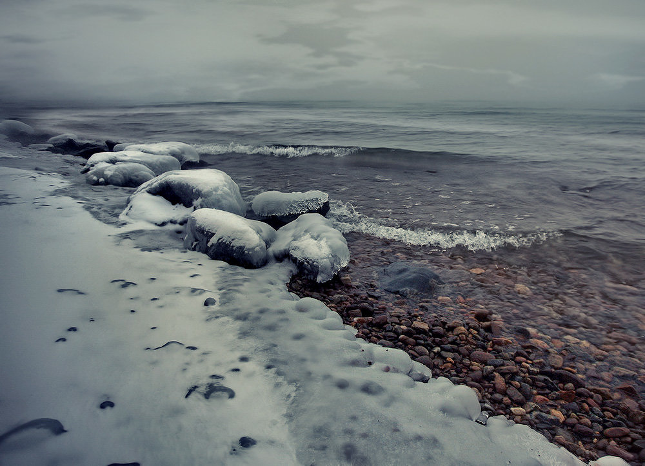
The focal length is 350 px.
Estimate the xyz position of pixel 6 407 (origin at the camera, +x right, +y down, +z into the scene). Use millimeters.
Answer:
(-1255, 695, 1389)

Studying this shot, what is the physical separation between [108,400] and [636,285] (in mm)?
4525

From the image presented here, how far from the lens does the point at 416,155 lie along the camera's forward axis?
1083 centimetres

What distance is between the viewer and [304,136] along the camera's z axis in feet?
48.9

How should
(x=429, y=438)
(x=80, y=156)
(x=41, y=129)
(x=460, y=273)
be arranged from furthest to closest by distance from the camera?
(x=41, y=129) → (x=80, y=156) → (x=460, y=273) → (x=429, y=438)

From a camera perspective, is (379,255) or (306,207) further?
(306,207)

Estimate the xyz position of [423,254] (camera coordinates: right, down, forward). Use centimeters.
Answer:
(120, 25, 414)

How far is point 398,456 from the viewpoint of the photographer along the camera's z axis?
1.44 m

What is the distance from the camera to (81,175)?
5.81 meters

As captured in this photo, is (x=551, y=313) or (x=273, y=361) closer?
(x=273, y=361)

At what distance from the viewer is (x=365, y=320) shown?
280 cm

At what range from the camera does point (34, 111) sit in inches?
1097

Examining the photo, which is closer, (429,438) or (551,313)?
(429,438)

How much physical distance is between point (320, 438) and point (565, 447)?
1313 mm

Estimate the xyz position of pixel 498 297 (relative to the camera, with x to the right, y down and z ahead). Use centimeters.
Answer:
(162, 60, 323)

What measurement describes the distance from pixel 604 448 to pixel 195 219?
3.39 meters

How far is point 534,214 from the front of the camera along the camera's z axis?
5.54m

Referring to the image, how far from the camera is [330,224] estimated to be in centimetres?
418

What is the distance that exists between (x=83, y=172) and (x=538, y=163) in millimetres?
10781

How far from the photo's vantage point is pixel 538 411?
2.02 m

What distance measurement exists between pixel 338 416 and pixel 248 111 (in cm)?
3313

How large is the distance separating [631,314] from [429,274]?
5.52ft

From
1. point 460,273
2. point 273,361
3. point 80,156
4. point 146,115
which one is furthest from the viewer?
point 146,115
